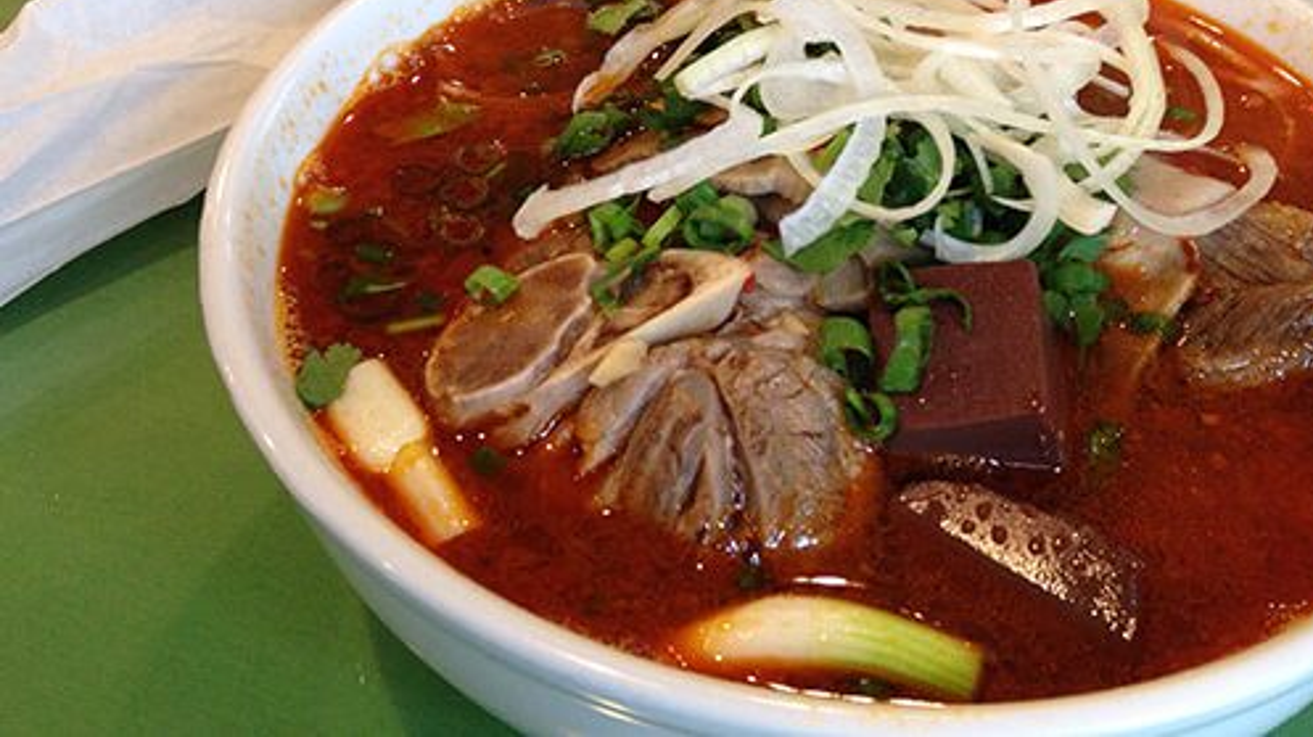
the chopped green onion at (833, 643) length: 4 cm
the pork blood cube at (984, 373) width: 3 cm
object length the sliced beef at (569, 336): 5 cm
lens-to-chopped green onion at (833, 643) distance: 31 cm
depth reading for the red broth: 34 cm
